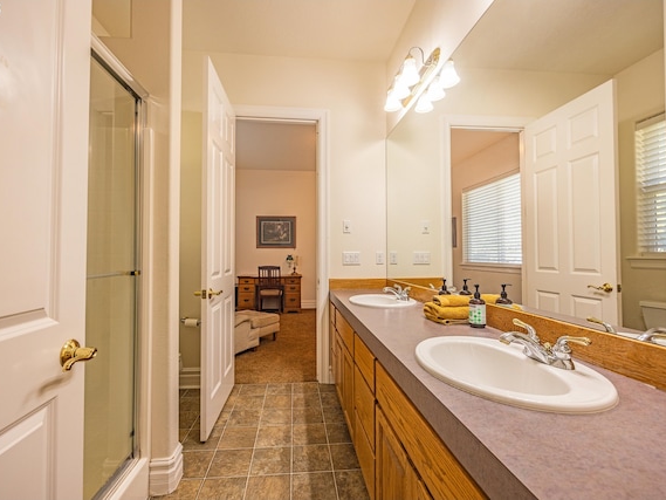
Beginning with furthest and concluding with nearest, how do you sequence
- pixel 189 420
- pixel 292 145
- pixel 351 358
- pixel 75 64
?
1. pixel 292 145
2. pixel 189 420
3. pixel 351 358
4. pixel 75 64

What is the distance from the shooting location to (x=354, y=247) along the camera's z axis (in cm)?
235

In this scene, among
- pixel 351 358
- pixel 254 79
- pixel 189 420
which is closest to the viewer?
pixel 351 358

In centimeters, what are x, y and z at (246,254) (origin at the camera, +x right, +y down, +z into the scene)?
(-178, 9, 561)

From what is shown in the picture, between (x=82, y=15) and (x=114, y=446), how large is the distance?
1511 mm

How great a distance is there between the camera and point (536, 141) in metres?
1.05

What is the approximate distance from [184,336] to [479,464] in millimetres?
2293

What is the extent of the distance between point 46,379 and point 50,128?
0.53 meters

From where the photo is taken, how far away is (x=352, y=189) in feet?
7.71

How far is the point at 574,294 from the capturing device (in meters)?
0.93

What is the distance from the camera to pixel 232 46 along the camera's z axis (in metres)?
2.15

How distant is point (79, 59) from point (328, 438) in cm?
191

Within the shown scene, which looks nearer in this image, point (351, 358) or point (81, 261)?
point (81, 261)

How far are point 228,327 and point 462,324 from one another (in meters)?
1.52

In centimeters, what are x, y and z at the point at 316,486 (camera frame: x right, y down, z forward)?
(-8, 109, 129)

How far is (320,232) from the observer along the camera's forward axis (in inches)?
90.5

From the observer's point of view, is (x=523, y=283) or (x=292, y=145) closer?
(x=523, y=283)

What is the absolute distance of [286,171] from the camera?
571 centimetres

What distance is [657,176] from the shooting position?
0.70m

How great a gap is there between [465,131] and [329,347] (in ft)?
5.81

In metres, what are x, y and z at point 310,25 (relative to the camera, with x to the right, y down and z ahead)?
(-0.16, -1.59, 1.98)

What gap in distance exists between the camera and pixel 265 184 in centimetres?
567

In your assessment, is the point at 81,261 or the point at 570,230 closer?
the point at 81,261
